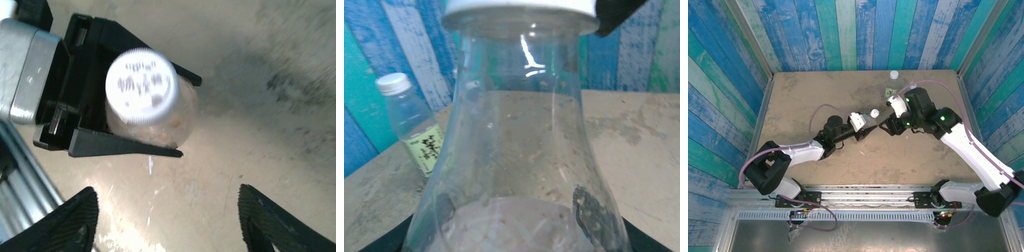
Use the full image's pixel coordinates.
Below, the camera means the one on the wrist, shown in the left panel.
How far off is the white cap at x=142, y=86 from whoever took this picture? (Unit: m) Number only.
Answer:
0.082
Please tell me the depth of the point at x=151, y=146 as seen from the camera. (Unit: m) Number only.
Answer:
0.155
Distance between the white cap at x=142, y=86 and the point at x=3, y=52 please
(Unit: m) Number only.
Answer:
0.058
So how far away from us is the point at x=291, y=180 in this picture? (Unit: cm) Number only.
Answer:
31.4
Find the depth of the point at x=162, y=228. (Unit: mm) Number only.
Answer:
330
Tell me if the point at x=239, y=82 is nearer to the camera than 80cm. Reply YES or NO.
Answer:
YES
